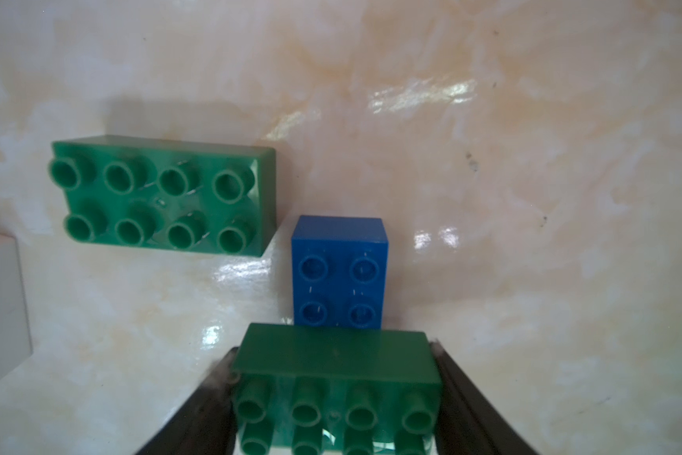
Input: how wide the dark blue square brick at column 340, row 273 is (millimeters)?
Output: 30
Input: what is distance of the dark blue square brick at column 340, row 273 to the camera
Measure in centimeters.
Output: 8.5
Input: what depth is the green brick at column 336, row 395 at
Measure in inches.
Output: 3.1
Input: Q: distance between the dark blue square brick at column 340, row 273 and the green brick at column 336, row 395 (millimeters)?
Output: 33
